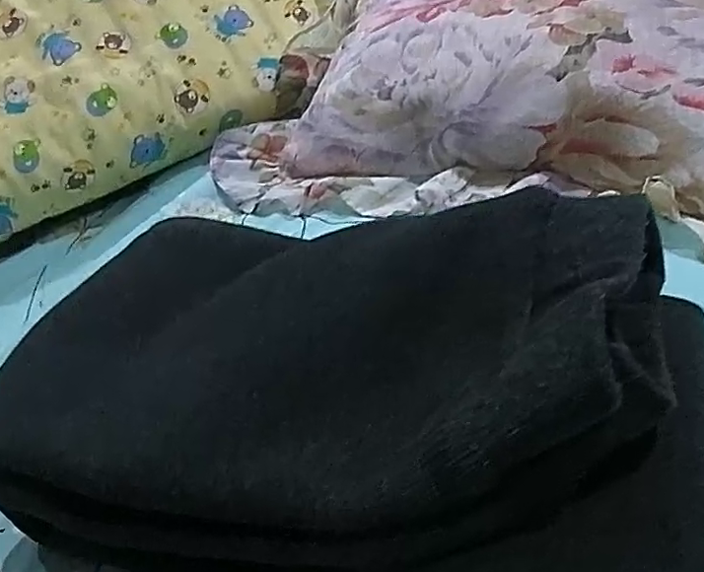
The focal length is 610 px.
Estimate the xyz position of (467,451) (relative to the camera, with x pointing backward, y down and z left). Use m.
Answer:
(-0.123, 0.034, -0.024)

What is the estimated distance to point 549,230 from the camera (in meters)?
0.167

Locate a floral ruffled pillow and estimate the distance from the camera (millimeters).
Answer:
[586, 76], 335 millimeters

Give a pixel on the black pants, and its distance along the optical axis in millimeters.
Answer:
(368, 422), 145 millimeters

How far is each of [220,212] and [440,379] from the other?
0.343 m

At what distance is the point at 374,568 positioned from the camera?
0.132 meters

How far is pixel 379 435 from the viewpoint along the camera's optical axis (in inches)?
5.57

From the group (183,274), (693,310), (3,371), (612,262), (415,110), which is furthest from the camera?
(415,110)

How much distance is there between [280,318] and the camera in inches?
6.94

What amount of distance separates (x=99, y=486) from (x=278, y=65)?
449 mm

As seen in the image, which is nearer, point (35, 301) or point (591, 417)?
point (591, 417)

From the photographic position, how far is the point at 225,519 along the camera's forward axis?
5.54 inches

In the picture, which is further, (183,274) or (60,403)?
(183,274)

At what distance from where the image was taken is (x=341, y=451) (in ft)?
0.464

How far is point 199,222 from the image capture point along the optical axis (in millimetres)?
267

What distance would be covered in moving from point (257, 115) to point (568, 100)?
286 mm

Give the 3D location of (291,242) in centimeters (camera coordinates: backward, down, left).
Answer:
(-24.3, -1.8, 2.4)

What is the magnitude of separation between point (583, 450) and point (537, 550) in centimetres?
2.5

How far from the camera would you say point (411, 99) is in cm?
40.7
